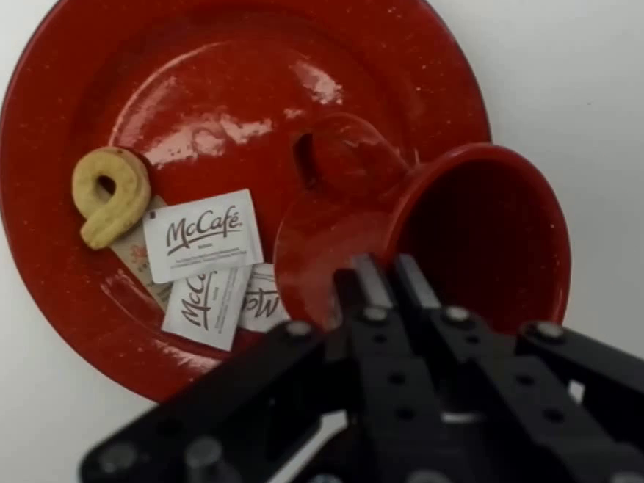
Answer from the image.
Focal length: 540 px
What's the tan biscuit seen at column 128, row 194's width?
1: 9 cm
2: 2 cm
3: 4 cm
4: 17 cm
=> 3: 4 cm
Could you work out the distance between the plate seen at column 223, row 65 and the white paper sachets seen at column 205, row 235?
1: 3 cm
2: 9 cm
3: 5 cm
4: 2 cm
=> 2: 9 cm
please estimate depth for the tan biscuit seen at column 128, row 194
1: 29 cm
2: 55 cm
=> 1: 29 cm
